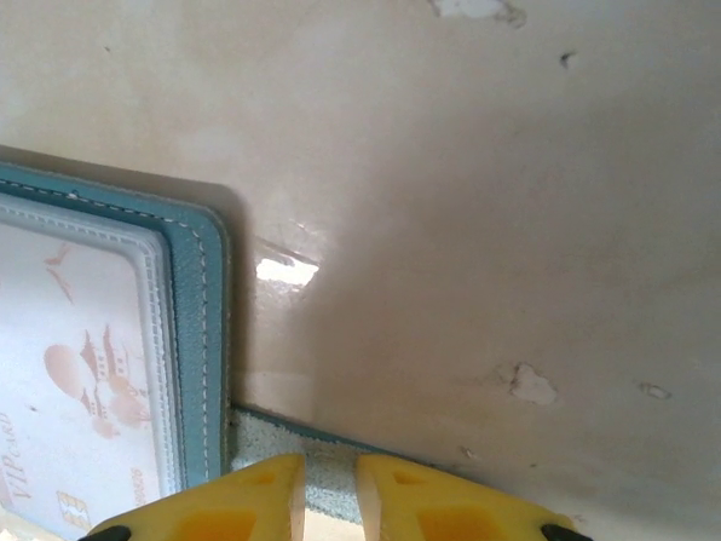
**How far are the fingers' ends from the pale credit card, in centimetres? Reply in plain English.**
approx 6.1 cm

